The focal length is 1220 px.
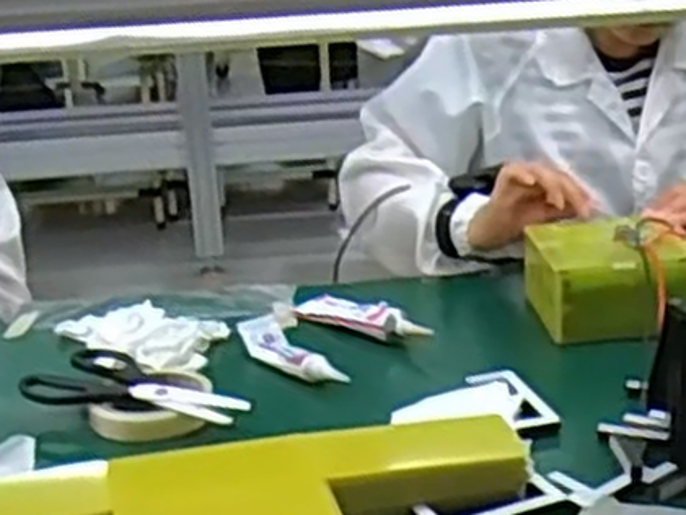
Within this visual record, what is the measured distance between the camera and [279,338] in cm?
109.5

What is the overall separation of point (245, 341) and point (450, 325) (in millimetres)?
267

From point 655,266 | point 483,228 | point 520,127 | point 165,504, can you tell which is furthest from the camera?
point 520,127

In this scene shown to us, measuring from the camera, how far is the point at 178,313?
3.883 ft

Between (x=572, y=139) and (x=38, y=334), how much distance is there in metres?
0.593

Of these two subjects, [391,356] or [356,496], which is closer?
[356,496]

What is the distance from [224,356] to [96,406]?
0.495ft

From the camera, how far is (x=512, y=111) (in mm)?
1309

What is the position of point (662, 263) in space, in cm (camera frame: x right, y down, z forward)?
(27.6, 0.5, 104.9)

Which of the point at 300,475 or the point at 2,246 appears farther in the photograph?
the point at 2,246

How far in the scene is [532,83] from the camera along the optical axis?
4.285 ft

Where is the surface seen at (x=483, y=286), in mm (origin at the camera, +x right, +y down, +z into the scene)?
(145, 30, 1258)

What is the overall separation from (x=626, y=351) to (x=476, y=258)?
0.695 ft

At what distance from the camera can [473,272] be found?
125.7cm

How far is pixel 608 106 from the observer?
1305 millimetres

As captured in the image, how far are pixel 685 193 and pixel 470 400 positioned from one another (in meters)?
0.339

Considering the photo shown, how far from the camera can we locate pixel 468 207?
124.9cm

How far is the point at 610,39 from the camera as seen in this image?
1.283 m

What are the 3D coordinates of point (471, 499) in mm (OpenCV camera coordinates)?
(87, 164, 816)

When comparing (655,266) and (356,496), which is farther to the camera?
(655,266)

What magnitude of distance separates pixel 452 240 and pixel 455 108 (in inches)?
5.89

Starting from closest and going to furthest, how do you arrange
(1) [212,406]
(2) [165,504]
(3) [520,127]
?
(2) [165,504] → (1) [212,406] → (3) [520,127]

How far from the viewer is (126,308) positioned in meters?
1.178
